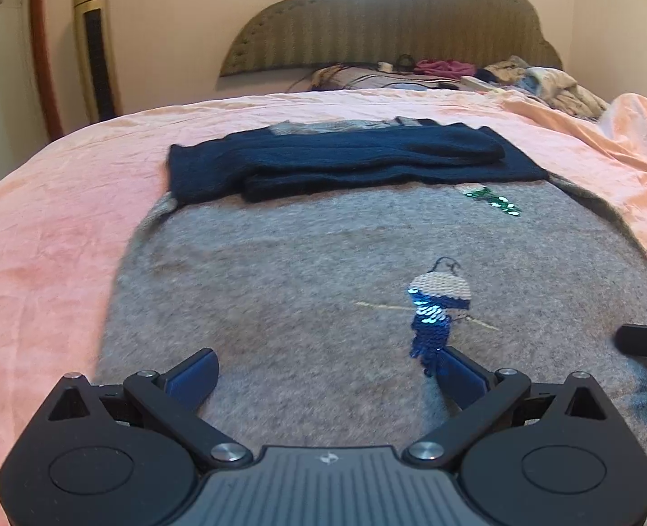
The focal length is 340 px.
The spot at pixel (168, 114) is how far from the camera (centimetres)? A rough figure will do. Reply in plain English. 53 cm from the camera.
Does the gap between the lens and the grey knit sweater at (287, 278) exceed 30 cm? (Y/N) N
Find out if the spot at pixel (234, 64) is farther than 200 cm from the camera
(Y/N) N
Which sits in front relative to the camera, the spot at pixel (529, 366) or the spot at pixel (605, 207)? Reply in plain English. The nearer one is the spot at pixel (529, 366).
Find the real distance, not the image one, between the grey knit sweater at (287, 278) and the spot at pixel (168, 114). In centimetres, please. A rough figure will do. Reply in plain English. ~52 cm
